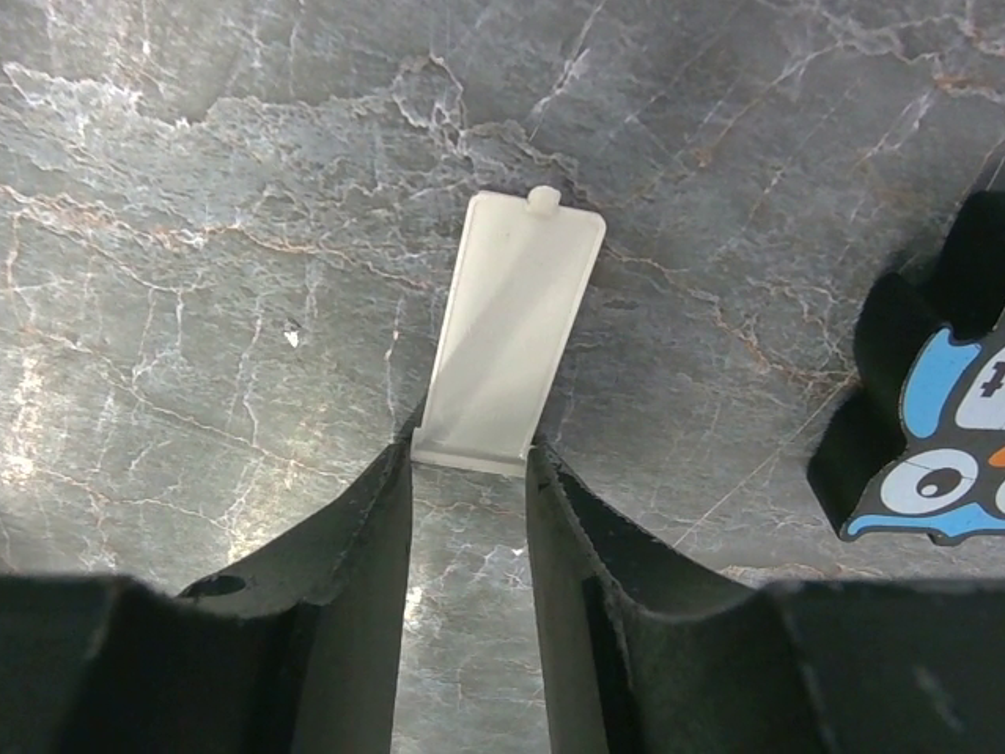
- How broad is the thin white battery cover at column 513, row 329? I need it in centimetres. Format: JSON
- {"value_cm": 2.4}
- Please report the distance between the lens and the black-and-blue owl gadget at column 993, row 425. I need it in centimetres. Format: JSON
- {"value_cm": 12.0}
